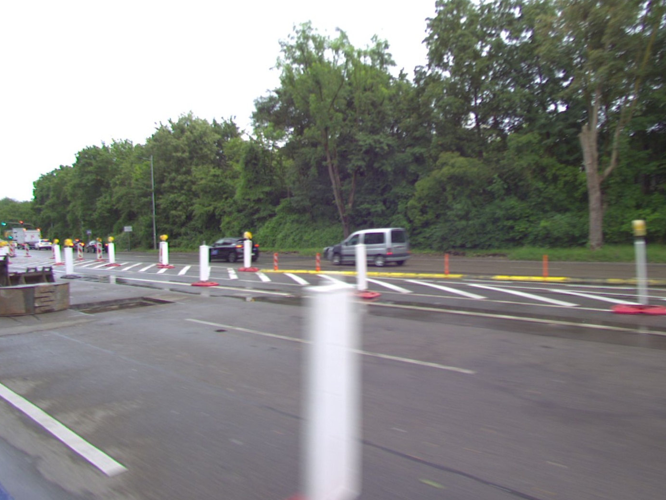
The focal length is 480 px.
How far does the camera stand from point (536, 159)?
24.1 m

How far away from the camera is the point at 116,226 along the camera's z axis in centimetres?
7176

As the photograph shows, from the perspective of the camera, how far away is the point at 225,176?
5373 centimetres

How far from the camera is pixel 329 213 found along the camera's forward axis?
35923 mm

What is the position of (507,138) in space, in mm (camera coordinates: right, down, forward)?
(10603, -6548, 28393)

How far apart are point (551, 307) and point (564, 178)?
17.3 m

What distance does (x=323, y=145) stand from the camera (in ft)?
101

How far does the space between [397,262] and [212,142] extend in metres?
35.4

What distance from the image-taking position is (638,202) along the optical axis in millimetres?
21853

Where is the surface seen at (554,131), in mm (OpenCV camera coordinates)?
(11699, -6086, 24617)

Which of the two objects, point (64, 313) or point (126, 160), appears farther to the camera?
point (126, 160)

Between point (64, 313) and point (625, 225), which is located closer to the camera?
point (64, 313)

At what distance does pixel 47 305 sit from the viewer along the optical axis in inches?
424

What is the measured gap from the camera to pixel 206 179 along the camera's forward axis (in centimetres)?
4552

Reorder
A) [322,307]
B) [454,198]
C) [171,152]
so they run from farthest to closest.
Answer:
[171,152]
[454,198]
[322,307]

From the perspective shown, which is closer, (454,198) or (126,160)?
(454,198)

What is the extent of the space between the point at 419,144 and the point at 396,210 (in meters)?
4.45

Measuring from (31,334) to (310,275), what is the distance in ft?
35.1

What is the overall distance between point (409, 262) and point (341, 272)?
121 inches

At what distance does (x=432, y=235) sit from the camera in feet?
91.7

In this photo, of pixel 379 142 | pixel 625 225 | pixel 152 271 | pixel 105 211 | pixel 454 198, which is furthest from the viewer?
pixel 105 211

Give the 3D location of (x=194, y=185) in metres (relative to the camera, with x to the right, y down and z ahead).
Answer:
(-14.44, -6.55, 50.58)

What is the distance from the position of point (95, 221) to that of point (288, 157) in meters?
44.1
